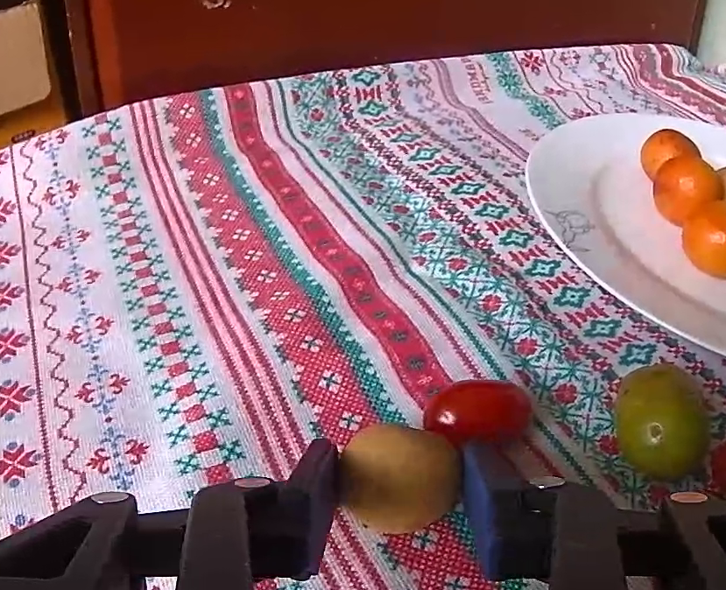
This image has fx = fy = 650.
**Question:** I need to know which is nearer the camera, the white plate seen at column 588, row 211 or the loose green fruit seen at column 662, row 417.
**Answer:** loose green fruit

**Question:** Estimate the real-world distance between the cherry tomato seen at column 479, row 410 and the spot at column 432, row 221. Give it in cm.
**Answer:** 11.1

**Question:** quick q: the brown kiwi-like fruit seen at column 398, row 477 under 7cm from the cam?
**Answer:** No.

